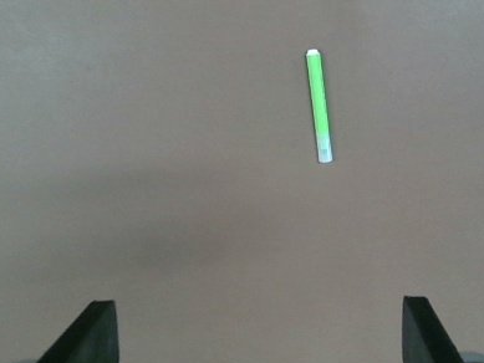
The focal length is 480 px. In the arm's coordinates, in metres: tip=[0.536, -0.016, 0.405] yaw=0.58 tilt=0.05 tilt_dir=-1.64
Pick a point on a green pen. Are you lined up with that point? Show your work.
Green pen: pixel (319, 105)
Where the gripper would land: (294, 132)
Error right in the image ~ 0.029 m
Error up in the image ~ 0.033 m
Image right, in the arm's axes = (cos(yaw), sin(yaw)) = (cos(0.58), sin(0.58)) = (0.836, 0.548)
Image up, in the arm's axes = (-sin(yaw), cos(yaw)) = (-0.548, 0.836)
Move = error right * image right + error up * image up = 0.029 * (0.836, 0.548) + 0.033 * (-0.548, 0.836) = (0.006, 0.043) m
Goal = tip + move = (0.536, -0.016) + (0.006, 0.043) = (0.542, 0.027) m
Distance to move = sqrt(0.006**2 + 0.043**2) = 0.043 m
Lined up (within 0.02 m)? 0.043 >= 0.02, so no
